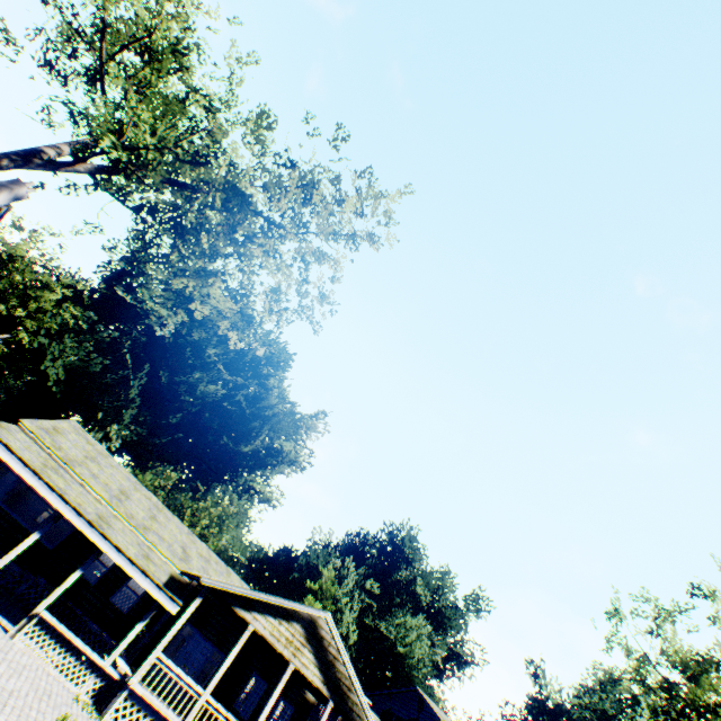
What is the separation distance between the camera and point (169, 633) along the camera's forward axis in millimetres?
13516

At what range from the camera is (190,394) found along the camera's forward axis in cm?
4238

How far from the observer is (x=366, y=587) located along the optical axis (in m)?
47.4

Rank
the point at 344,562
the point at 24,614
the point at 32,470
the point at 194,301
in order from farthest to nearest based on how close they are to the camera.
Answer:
the point at 344,562, the point at 194,301, the point at 24,614, the point at 32,470

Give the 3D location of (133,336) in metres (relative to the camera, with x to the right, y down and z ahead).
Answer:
(-25.42, -2.71, 40.38)

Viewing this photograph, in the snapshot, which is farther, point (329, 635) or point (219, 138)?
point (329, 635)

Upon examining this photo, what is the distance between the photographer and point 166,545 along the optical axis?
18266 millimetres

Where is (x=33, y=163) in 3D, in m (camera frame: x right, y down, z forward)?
(-10.45, -6.28, 11.51)

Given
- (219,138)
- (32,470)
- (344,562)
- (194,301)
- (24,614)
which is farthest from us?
(344,562)

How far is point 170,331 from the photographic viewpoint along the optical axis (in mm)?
42344

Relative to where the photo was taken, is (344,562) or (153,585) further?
(344,562)

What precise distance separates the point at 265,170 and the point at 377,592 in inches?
1955

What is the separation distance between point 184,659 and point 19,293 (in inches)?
1474

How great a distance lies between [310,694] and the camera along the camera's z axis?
19.6 metres

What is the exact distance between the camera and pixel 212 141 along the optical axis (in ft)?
47.0

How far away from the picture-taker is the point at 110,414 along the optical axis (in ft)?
133

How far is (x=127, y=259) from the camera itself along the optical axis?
40375 millimetres

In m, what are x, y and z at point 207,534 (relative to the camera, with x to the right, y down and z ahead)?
(-28.45, 32.44, 67.19)

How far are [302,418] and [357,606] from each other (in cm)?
2365

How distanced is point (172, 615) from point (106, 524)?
5.82 metres

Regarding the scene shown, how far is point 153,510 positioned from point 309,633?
1136 centimetres

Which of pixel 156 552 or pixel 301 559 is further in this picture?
pixel 301 559

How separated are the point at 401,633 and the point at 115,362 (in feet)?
151
